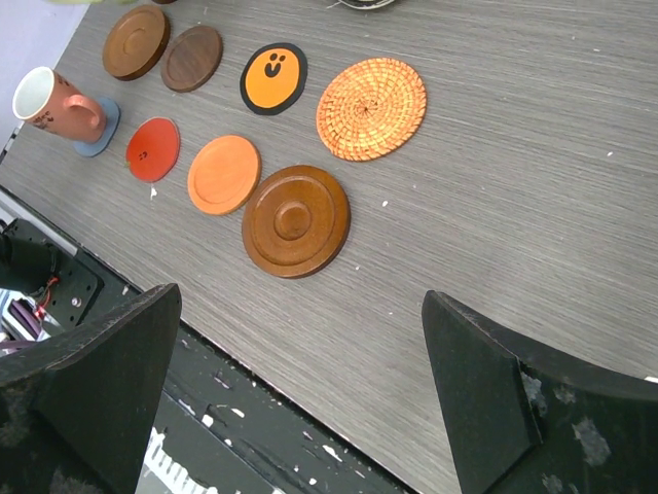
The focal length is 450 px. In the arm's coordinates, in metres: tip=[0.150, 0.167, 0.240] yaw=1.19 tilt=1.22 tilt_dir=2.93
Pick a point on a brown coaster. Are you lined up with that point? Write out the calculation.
Brown coaster: pixel (298, 213)
Going straight down, the gripper lands at: (426, 349)
Offset right in the image ≈ -0.108 m
Offset up in the image ≈ 0.129 m
Image right, in the arm's axes = (cos(yaw), sin(yaw)) = (cos(1.19), sin(1.19)) = (0.372, 0.928)
Image up, in the arm's axes = (-sin(yaw), cos(yaw)) = (-0.928, 0.372)
Move = offset right × image right + offset up × image up = -0.108 × (0.372, 0.928) + 0.129 × (-0.928, 0.372) = (-0.160, -0.052) m
Goal = tip + move = (0.150, 0.167) + (-0.160, -0.052) = (-0.010, 0.115) m
Length of the move = √((-0.160)² + (-0.052)²) = 0.168 m
Lined up (within 0.02 m)? 0.168 ≥ 0.02, so no
